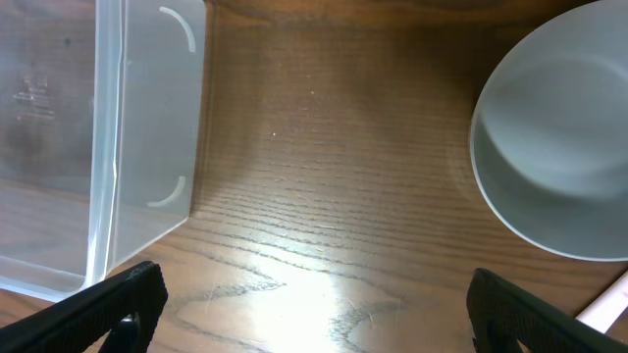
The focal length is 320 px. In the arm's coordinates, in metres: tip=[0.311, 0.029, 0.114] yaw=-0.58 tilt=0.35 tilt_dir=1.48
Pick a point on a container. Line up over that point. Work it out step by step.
Container: at (101, 57)
Going straight down, the gripper lands at: (343, 204)
Gap right in the image ≈ -0.105 m
Gap up in the image ≈ 0.082 m
Image right, in the arm's axes = (cos(yaw), sin(yaw)) = (cos(-0.58), sin(-0.58)) = (0.836, -0.548)
Image up, in the arm's axes = (-sin(yaw), cos(yaw)) = (0.548, 0.836)
Move = gap right * image right + gap up * image up = -0.105 * (0.836, -0.548) + 0.082 * (0.548, 0.836) = (-0.043, 0.126) m
Goal = tip + move = (0.311, 0.029) + (-0.043, 0.126) = (0.268, 0.155) m
Length of the move = sqrt((-0.043)^2 + 0.126^2) = 0.133 m
Lined up before the move (within 0.02 m)? 0.133 >= 0.02, so no
